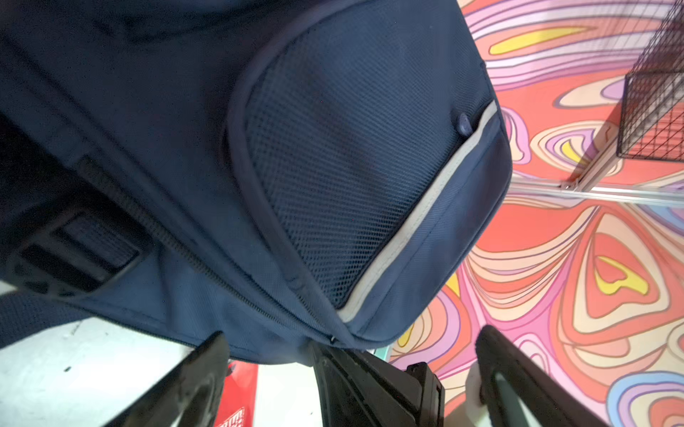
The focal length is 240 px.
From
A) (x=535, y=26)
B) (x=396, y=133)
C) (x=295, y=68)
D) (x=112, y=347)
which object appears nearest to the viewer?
(x=295, y=68)

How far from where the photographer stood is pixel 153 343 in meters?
0.181

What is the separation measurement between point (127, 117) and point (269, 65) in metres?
0.050

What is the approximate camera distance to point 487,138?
0.209 m

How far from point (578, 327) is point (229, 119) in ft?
2.913

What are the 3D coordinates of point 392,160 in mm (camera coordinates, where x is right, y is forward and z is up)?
(27, 133, 26)

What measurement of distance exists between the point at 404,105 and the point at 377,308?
0.108 meters

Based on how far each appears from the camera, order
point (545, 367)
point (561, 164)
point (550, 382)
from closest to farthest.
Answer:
1. point (550, 382)
2. point (545, 367)
3. point (561, 164)

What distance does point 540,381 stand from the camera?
0.221ft

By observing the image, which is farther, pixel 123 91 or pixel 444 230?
pixel 444 230

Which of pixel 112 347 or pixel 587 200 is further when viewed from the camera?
pixel 587 200

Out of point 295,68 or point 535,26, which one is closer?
point 295,68

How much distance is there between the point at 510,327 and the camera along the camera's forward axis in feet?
2.187

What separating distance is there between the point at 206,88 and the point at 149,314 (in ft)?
0.390

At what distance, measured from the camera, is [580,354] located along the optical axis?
1.942ft

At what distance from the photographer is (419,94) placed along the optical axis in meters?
0.149

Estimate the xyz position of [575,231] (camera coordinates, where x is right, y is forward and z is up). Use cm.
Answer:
(66.5, 68.6, -5.9)

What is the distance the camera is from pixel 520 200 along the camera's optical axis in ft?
2.538

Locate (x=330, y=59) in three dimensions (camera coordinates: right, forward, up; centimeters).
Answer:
(-0.6, 10.2, 6.0)

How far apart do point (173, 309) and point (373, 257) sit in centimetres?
11.6

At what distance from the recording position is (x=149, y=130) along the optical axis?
0.081m

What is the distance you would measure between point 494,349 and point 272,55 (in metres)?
0.125

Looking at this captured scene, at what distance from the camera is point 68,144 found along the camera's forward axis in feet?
0.247
